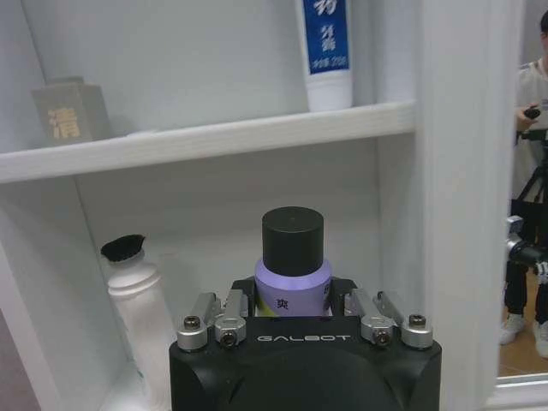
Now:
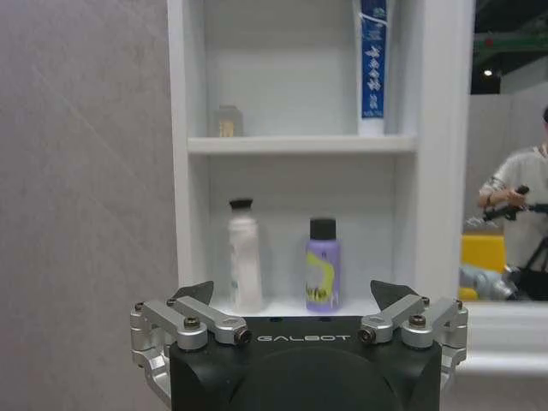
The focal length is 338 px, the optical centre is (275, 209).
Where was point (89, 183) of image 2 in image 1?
out of view
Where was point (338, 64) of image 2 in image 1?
out of view
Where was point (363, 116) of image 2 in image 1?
[312, 70]
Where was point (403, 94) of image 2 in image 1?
[383, 19]
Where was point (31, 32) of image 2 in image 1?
out of view
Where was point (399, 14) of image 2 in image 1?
out of view
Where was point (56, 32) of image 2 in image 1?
out of view
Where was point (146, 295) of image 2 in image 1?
hidden
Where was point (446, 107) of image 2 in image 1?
[477, 39]
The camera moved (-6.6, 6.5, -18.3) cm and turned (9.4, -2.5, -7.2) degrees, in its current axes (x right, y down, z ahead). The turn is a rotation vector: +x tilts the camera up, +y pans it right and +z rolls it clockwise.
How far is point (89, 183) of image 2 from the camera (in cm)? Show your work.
Same point in image 1: out of view, so can't triangulate
Estimated depth ≈ 51.4 cm
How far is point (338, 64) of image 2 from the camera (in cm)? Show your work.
Same point in image 1: out of view, so can't triangulate
Estimated depth ≈ 44.2 cm
